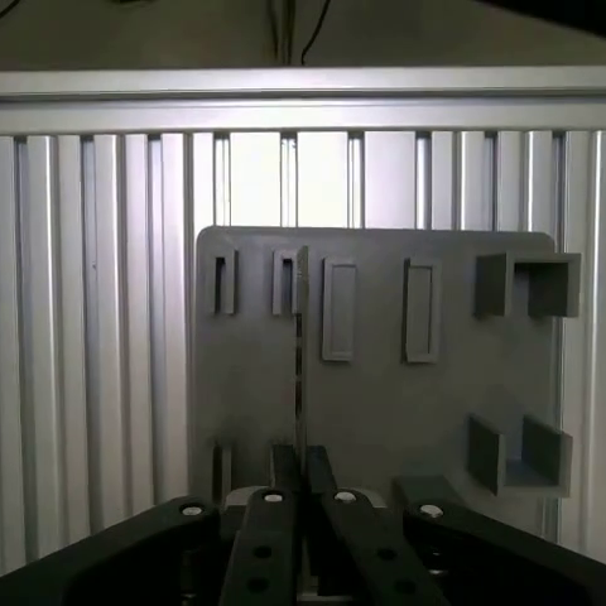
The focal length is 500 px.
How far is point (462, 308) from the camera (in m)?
0.285
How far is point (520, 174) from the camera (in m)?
0.291
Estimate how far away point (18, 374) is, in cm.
29.7
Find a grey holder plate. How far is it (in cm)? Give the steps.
Pixel: (426, 347)
Edges: (195, 369), (552, 383)
Size in pixels = √((552 − 195)² + (383 − 369)²) = 357 px
Actual size ≈ 20.9 cm
Depth = focal length × actual size / size in pixels = 500 × 20.9 / 357 = 29.3 cm
